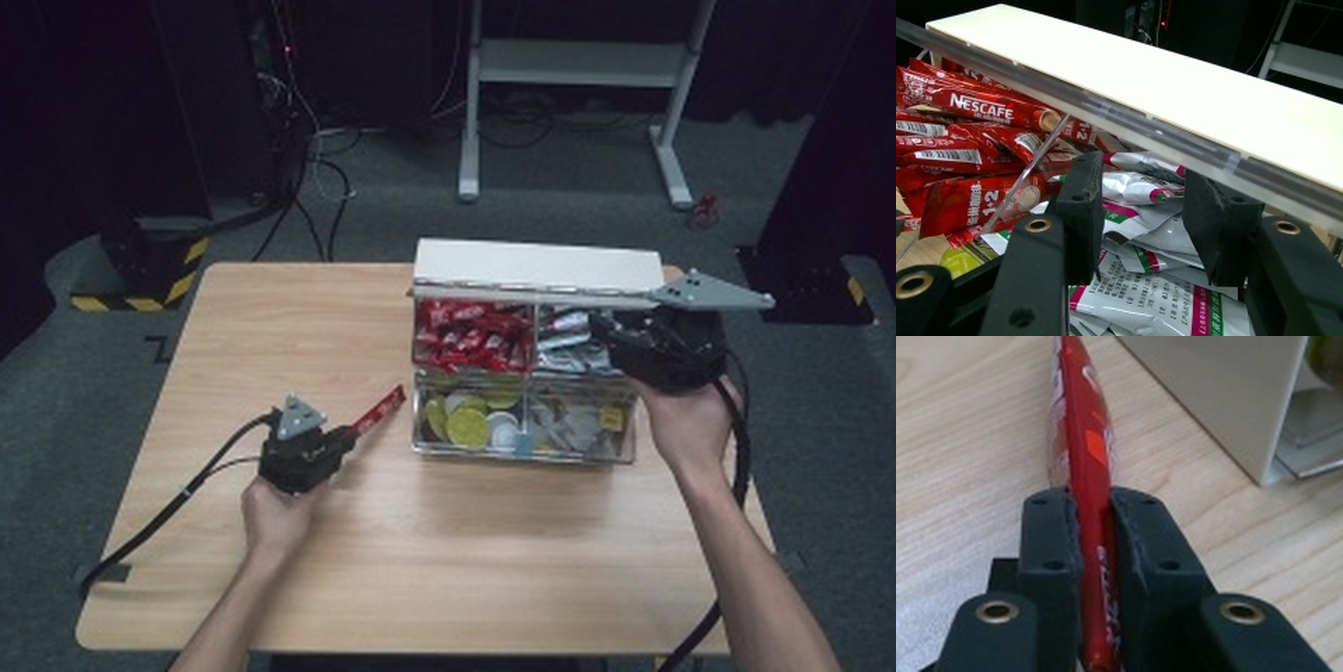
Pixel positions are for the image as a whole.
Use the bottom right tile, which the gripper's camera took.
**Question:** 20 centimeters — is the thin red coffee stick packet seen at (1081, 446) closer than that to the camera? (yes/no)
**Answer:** Yes.

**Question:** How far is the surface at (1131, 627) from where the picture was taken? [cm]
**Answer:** 7.9 centimeters.

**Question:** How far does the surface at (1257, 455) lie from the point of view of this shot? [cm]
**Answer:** 17.3 centimeters.

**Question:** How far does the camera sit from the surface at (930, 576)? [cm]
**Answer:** 13.6 centimeters.

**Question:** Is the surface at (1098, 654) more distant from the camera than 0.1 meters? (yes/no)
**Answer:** No.

